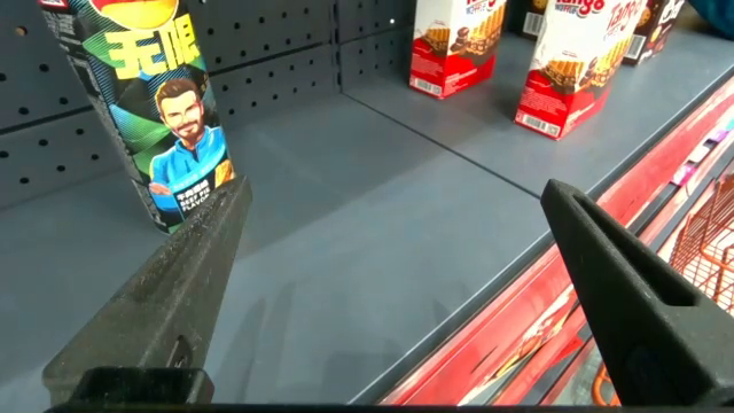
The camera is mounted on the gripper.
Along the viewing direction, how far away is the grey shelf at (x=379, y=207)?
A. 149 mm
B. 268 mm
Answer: B
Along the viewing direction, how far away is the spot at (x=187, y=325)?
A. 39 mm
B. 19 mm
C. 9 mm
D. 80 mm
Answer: D
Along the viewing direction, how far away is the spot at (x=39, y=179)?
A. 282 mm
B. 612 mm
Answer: A
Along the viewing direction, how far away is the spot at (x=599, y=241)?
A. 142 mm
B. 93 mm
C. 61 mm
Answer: B
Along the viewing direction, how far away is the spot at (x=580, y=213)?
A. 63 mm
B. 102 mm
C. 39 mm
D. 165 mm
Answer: B
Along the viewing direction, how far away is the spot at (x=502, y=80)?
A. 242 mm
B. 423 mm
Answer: B
